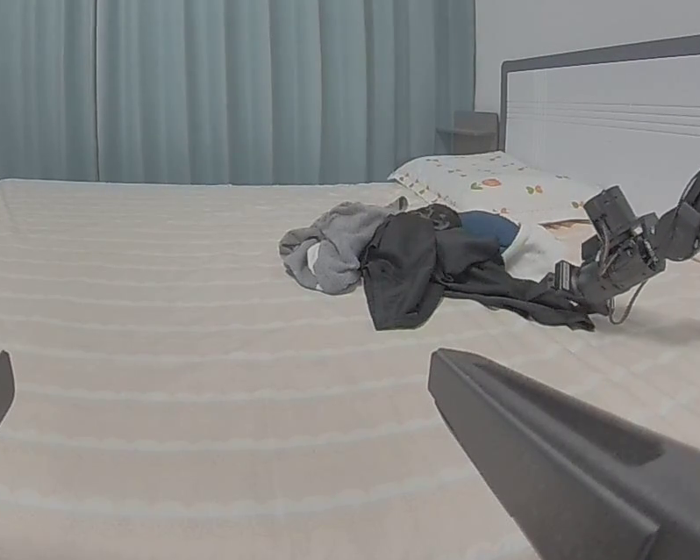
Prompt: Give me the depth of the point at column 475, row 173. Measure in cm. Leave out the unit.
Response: 132.5

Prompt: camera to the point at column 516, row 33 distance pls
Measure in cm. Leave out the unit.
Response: 156.0

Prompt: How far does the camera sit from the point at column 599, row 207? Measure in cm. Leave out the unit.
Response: 58.0

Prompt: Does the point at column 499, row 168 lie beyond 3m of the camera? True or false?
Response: false

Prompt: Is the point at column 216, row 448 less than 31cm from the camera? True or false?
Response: false

